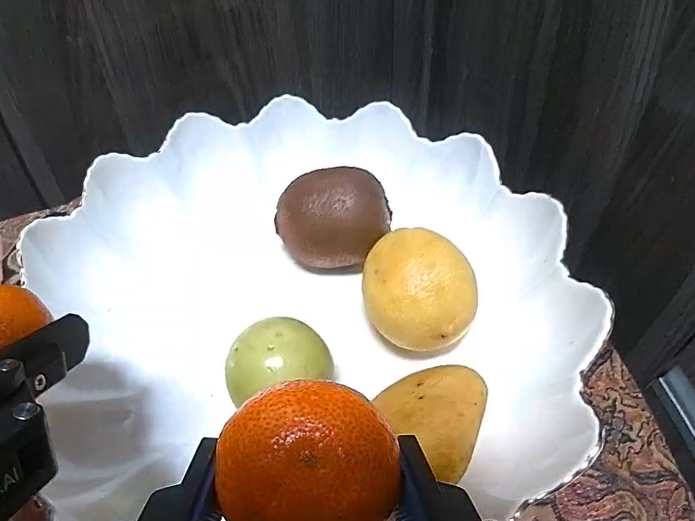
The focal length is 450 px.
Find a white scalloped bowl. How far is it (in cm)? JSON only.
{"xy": [172, 256], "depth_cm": 25.9}
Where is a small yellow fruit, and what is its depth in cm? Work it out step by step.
Position in the image: (416, 278)
Endpoints: (419, 228), (419, 350)
Apparent size = 350 - 228 = 122 px
Actual size ≈ 5.6 cm
Distance = focal length · actual size / apparent size = 450 · 5.6 / 122 = 20.7 cm
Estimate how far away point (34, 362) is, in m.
0.119
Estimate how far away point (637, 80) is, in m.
0.200
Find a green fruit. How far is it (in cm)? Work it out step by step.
Position in the image: (278, 348)
Endpoints: (225, 370), (323, 341)
Apparent size = √((323 - 225)² + (370 - 341)²) = 102 px
Actual size ≈ 4.3 cm
Distance = focal length · actual size / apparent size = 450 · 4.3 / 102 = 19.0 cm
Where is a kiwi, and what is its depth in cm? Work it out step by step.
Position in the image: (330, 215)
Endpoints: (275, 225), (390, 211)
Apparent size = √((390 - 275)² + (225 - 211)²) = 116 px
Actual size ≈ 6.1 cm
Distance = focal length · actual size / apparent size = 450 · 6.1 / 116 = 23.7 cm
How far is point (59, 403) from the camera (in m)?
0.190
